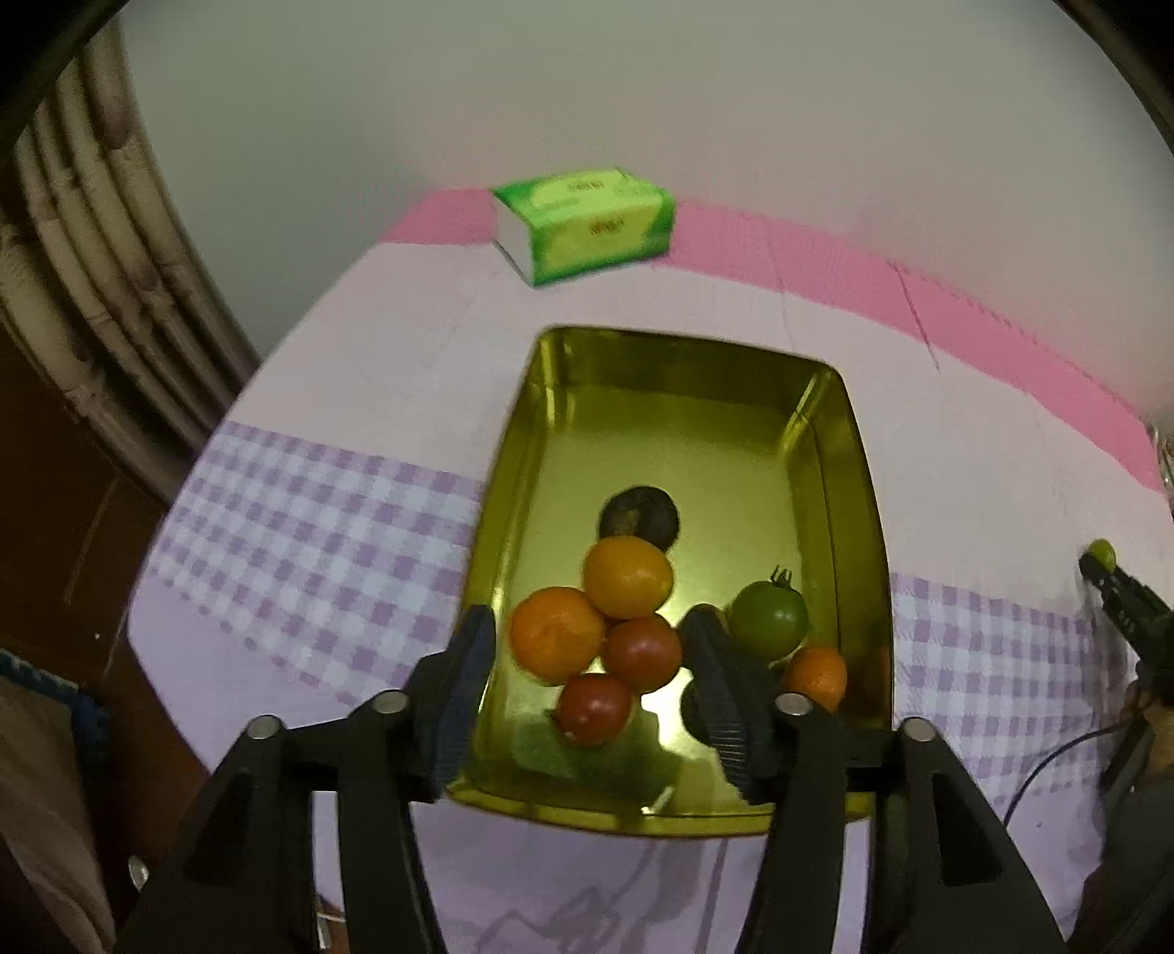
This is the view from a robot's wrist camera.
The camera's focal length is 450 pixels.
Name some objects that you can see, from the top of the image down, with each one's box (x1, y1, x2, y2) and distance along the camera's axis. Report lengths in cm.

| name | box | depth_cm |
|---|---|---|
| green tissue box | [493, 169, 676, 285] | 29.6 |
| gold metal tray | [451, 327, 892, 836] | 25.1 |
| dark round fruit | [598, 486, 679, 551] | 20.0 |
| orange fruit | [583, 536, 674, 619] | 17.2 |
| green tomato | [729, 568, 809, 663] | 17.6 |
| orange fruit | [508, 587, 606, 685] | 17.1 |
| dark round fruit | [602, 614, 682, 695] | 17.4 |
| orange fruit | [782, 647, 847, 713] | 15.7 |
| dark round fruit | [555, 673, 634, 747] | 16.2 |
| dark round fruit | [679, 681, 711, 746] | 18.1 |

